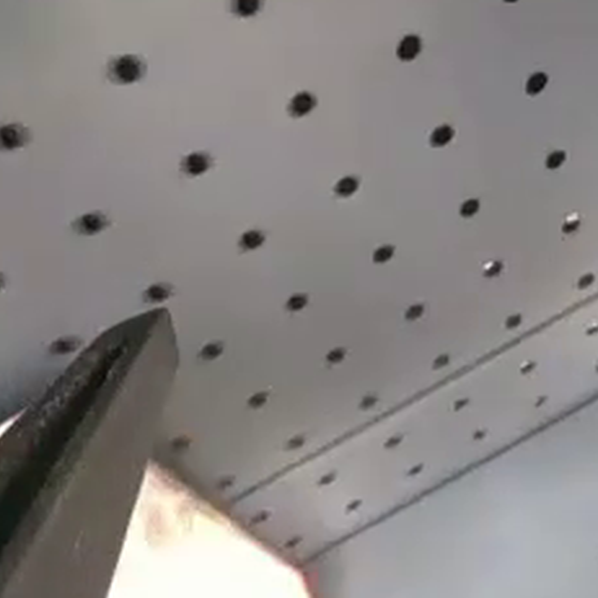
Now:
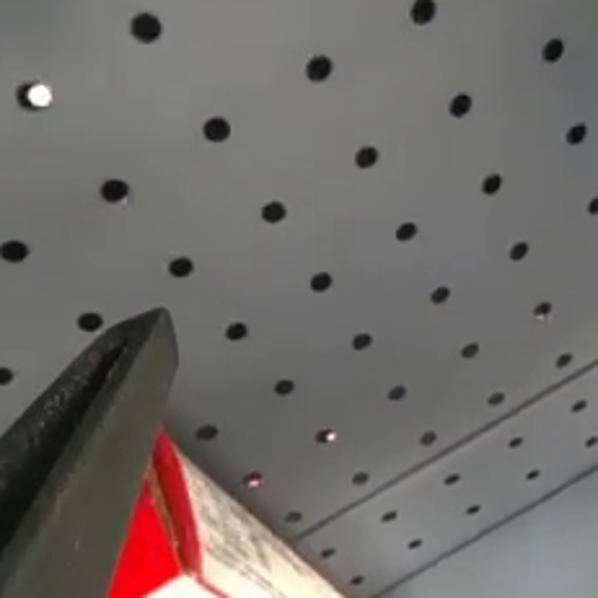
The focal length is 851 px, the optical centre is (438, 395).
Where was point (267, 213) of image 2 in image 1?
[191, 164]
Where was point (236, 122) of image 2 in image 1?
[153, 61]
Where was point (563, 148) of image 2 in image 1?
[521, 98]
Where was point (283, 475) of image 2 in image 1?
[214, 440]
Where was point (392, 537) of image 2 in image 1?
[329, 499]
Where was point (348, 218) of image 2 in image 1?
[283, 171]
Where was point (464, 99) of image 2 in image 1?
[413, 40]
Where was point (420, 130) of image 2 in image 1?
[365, 75]
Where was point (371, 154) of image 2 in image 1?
[309, 99]
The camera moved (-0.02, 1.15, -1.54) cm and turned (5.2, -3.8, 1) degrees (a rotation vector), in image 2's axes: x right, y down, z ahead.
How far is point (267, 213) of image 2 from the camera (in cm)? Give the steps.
Match in image 1: (191, 164)
Lens distortion: small
Without the rotation = (191, 164) rotated by (-5.2, 3.8, -1) degrees = (252, 252)
Shift in y = 252 − 213 = 39 px
Pixels from centre = 252 − 395 = -143 px
Depth = (focal length × move down − pixels from centre × move ahead) / shift = (851 × 1.15 − (-143) × (-1.54)) / 39 = (978.65 − 220.22) / 39 = 758.43 / 39 = 19.4 cm
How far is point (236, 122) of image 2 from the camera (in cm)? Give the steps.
Match in image 1: (153, 61)
Lens distortion: small
Without the rotation = (153, 61) rotated by (-5.2, 3.8, -1) degrees = (217, 157)
Shift in y = 157 − 122 = 35 px
Pixels from centre = 157 − 395 = -238 px
Depth = (focal length × move down − pixels from centre × move ahead) / shift = (851 × 1.15 − (-238) × (-1.54)) / 35 = (978.65 − 366.52) / 35 = 612.13 / 35 = 17.5 cm
